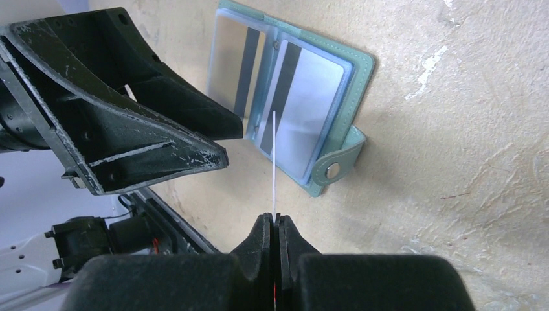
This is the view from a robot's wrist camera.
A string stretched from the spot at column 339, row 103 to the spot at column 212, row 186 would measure 20.9 centimeters.
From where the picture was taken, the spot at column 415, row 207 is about 16.2 centimeters away.
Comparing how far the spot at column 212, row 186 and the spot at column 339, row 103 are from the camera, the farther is the spot at column 212, row 186.
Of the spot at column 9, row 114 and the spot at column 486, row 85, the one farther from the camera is the spot at column 9, row 114.
